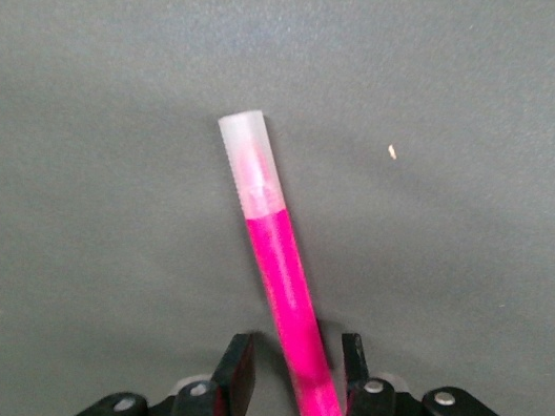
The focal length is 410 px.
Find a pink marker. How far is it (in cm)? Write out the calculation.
Pixel: (276, 264)
Opposite edges: (264, 284), (303, 273)
Apparent size = sqrt((303 - 264)^2 + (284 - 273)^2) = 41 px
Physical size ≈ 1.5 cm
Distance = focal length * physical size / apparent size = 410 * 1.5 / 41 = 15.0 cm
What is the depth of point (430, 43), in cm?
14.3
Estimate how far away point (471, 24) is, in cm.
14.1
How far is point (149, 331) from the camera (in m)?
0.17
